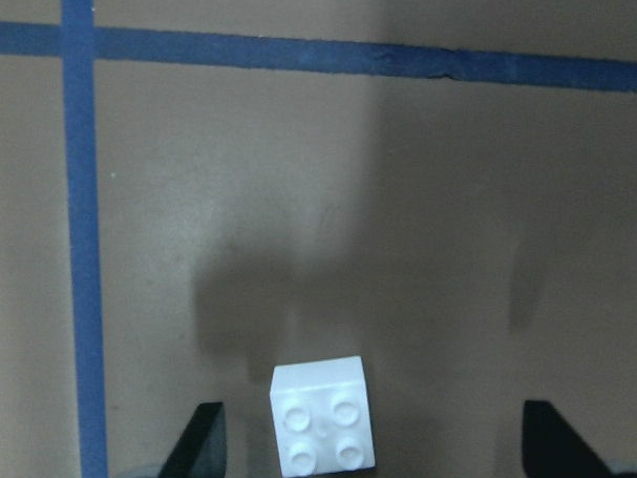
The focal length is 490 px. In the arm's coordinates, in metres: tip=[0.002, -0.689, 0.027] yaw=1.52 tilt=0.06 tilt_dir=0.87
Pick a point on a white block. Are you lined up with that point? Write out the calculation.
White block: at (318, 397)
Going straight down, the gripper lands at: (369, 376)
Offset right in the image ≈ -0.019 m
Offset up in the image ≈ -0.001 m
Image right, in the arm's axes = (cos(yaw), sin(yaw)) = (cos(1.52), sin(1.52)) = (0.051, 0.999)
Image up, in the arm's axes = (-sin(yaw), cos(yaw)) = (-0.999, 0.051)
Move = offset right × image right + offset up × image up = -0.019 × (0.051, 0.999) + (-0.001) × (-0.999, 0.051) = (0.000, -0.019) m
Target = tip + move = (0.002, -0.689) + (0.000, -0.019) = (0.002, -0.708) m
Distance to move = √(0.000² + (-0.019)²) = 0.019 m
Lined up (within 0.02 m)? 0.019 < 0.02, so yes
